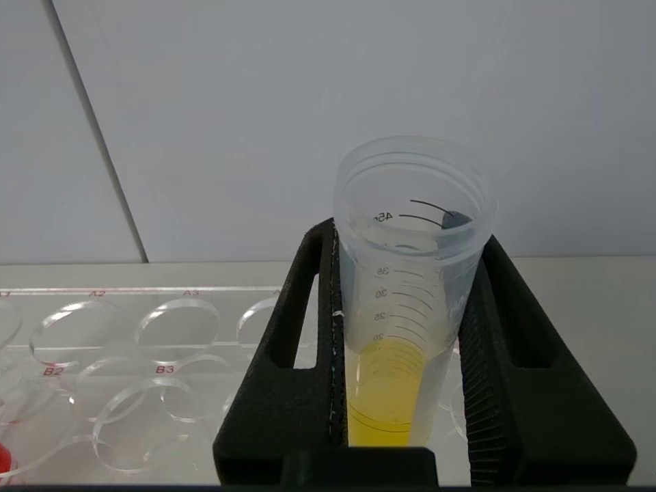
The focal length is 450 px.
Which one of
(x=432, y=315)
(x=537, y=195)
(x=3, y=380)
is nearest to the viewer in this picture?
(x=432, y=315)

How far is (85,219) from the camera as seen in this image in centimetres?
28.8

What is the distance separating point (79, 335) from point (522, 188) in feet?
0.91

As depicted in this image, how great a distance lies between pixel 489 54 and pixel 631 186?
136 mm

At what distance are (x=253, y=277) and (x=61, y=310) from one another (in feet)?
0.37

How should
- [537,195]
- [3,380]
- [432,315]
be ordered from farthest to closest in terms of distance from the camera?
1. [537,195]
2. [3,380]
3. [432,315]

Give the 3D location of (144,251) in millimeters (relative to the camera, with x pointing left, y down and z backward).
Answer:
(121, 4, -305)

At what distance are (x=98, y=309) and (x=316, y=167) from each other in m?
0.16

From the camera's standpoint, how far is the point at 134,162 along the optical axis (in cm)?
26.2

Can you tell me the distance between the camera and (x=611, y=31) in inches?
8.51

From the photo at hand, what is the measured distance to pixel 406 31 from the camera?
0.22 metres

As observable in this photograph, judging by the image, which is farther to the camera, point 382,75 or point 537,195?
point 537,195

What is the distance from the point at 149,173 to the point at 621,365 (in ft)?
0.94

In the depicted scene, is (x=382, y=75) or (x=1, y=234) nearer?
(x=382, y=75)

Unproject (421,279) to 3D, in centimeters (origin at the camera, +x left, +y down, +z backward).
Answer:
(-2.0, 0.7, -9.3)

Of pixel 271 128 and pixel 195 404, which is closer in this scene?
pixel 195 404

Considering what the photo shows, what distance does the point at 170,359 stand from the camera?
235 millimetres

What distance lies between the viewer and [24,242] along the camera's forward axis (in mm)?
299

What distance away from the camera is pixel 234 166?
26.3 centimetres

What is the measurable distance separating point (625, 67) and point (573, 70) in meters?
0.03

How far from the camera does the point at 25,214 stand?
11.21 inches

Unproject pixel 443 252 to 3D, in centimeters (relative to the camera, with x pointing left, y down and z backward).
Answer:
(-2.4, 0.1, -9.0)

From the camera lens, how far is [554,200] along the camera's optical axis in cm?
27.9
